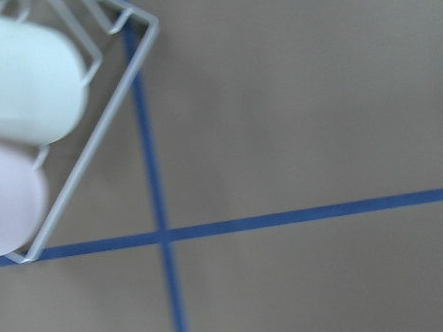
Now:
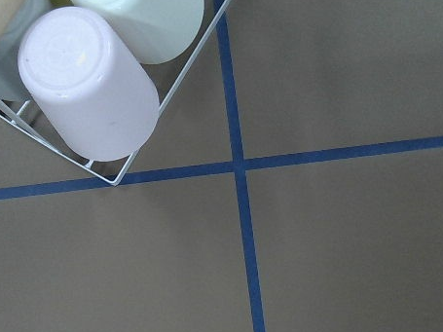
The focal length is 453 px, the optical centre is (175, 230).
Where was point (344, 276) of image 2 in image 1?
out of view
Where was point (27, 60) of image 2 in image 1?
out of view
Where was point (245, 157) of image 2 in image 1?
[170, 227]
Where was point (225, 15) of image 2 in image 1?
[143, 72]
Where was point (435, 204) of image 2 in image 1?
[381, 274]
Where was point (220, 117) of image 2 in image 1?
[141, 184]
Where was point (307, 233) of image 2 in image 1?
[238, 309]
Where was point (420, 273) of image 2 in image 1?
out of view
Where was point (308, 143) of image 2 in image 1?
[237, 210]
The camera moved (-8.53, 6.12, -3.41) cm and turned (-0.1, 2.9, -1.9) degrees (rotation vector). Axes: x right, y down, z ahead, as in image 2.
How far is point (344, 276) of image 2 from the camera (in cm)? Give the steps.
Match in image 1: out of view, so can't triangulate
Depth ≈ 39.3 cm
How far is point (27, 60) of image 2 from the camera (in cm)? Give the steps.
Match in image 1: out of view, so can't triangulate
Depth ≈ 24.5 cm
